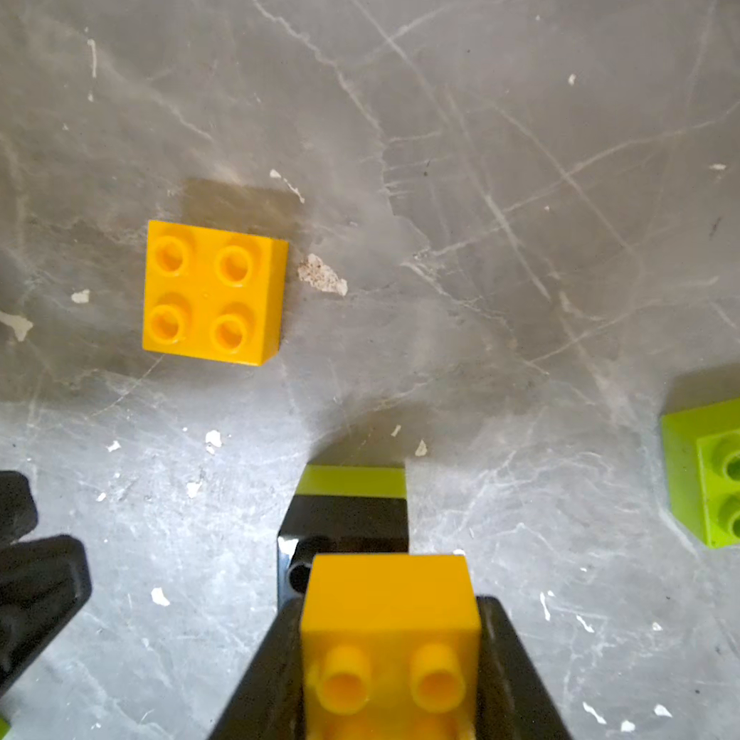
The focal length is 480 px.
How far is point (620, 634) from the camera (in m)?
0.16
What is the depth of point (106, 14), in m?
0.13
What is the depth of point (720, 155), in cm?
13.7
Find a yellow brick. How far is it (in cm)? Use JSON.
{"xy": [213, 272], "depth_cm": 12.4}
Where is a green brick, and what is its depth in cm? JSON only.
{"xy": [739, 447], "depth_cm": 12.7}
